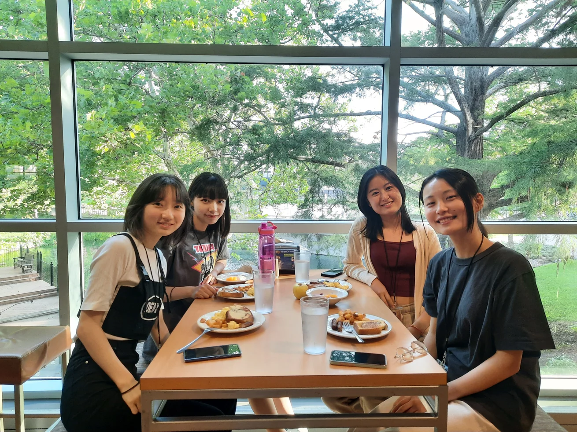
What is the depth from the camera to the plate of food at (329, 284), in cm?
164.6
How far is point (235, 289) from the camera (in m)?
1.497
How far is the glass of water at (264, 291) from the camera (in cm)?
131.4
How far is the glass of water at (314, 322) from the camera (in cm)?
98.7
